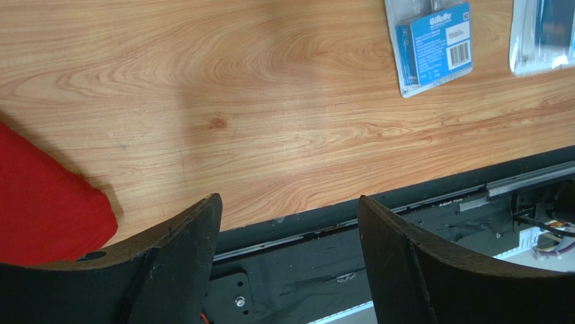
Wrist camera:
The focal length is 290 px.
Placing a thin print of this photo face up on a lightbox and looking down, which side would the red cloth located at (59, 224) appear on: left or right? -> left
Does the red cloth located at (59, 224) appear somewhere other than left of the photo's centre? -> no
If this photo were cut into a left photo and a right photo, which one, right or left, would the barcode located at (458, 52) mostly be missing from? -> left
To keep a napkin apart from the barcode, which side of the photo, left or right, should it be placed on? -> left
